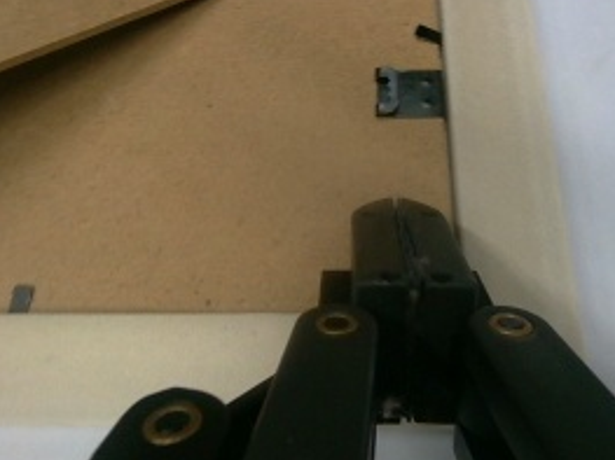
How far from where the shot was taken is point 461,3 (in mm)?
154

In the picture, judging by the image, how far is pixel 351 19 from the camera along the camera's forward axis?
0.156m

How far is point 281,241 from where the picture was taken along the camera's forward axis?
0.124 m

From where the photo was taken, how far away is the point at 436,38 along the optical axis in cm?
14.9

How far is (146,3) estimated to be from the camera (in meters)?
0.150

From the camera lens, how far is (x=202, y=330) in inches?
4.42

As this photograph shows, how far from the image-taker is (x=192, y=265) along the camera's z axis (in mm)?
123

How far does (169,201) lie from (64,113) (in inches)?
1.83

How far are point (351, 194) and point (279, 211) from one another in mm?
19

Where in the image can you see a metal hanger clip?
(410,89)

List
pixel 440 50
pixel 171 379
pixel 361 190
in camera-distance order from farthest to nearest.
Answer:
1. pixel 440 50
2. pixel 361 190
3. pixel 171 379

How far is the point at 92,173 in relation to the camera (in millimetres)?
141

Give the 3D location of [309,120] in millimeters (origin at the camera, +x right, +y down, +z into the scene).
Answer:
(1, -30, 140)

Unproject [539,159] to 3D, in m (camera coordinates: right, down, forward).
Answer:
(0.063, -0.019, 0.135)

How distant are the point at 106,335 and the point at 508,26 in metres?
0.140

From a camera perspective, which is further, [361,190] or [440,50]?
[440,50]

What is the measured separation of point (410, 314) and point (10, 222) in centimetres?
11.0

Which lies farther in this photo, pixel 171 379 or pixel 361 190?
pixel 361 190

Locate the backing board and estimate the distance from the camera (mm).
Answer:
(141, 176), 139 mm
